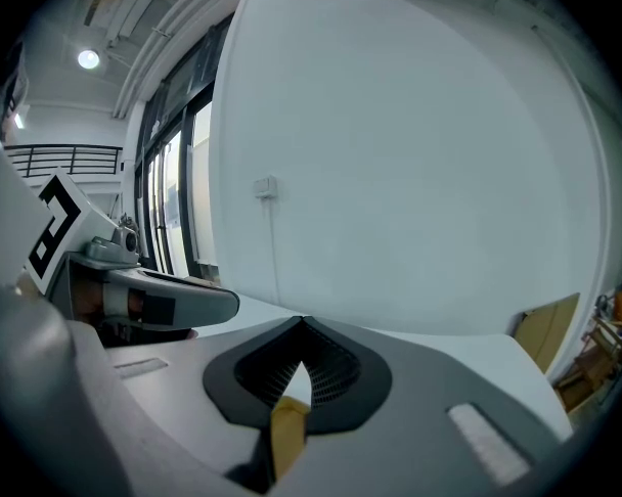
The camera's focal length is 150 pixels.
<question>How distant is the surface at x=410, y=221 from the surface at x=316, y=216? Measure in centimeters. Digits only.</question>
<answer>29.8</answer>
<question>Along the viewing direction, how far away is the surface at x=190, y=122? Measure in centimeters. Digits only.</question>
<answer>110.1</answer>
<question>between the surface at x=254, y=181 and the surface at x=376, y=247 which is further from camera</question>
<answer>surface at x=254, y=181</answer>
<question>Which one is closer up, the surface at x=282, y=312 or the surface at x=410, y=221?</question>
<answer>surface at x=410, y=221</answer>
